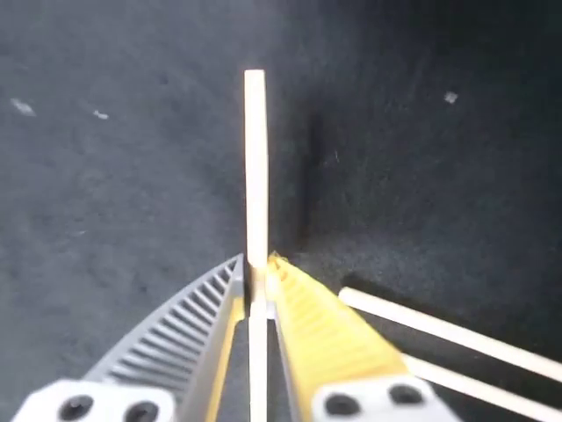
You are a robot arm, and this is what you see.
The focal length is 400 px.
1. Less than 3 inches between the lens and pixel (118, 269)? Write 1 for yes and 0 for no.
0
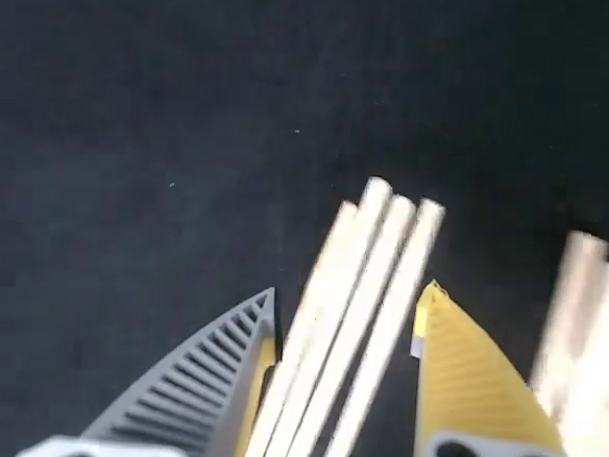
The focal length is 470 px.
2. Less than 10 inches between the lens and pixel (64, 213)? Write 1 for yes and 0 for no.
1
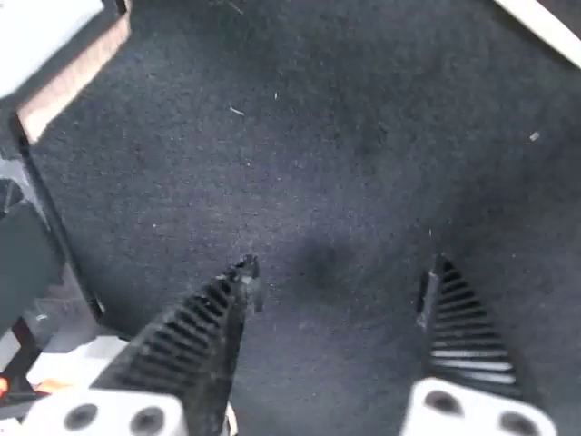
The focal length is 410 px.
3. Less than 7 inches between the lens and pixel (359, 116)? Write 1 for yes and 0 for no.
1
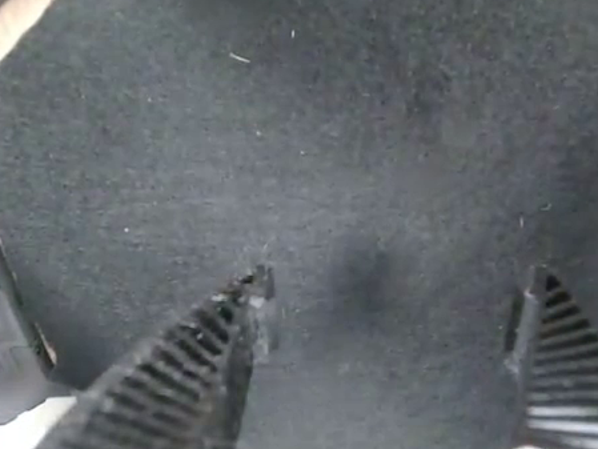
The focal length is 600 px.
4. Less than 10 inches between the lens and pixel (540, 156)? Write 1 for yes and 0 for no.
1
